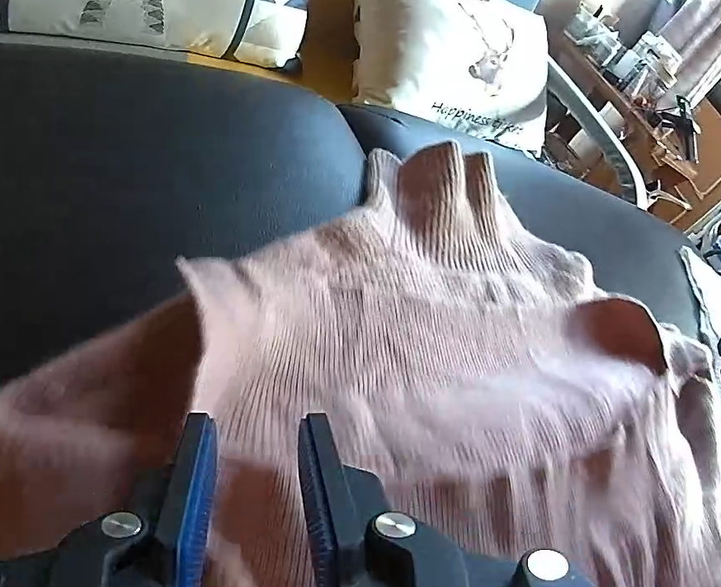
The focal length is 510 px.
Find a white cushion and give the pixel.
(449,46)
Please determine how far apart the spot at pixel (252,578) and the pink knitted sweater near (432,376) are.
roughly 12.4 cm
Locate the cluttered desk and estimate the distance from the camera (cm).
(663,104), 134.1 cm
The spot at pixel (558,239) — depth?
roughly 44.3 cm
